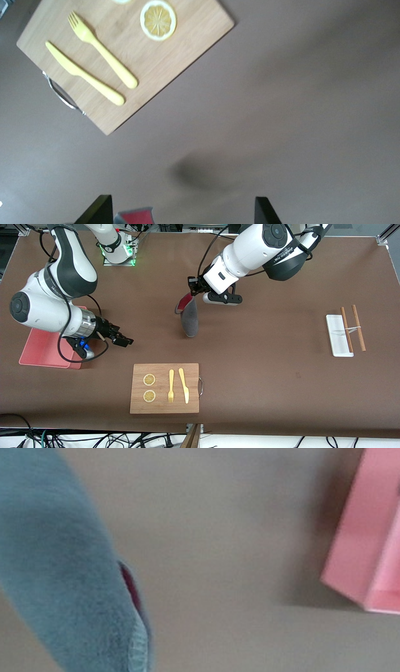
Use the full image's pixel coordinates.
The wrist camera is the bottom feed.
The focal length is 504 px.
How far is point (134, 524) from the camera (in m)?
0.62
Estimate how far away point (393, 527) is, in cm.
74.0
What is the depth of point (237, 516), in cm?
69.9
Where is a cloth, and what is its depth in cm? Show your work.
Position in the image: (51, 560)
Opposite edges: (8, 597), (108, 533)
Apparent size = √((108 − 8)² + (597 − 533)²) = 119 px
Actual size ≈ 5.5 cm
Distance = focal length × actual size / apparent size = 504 × 5.5 / 119 = 23.3 cm
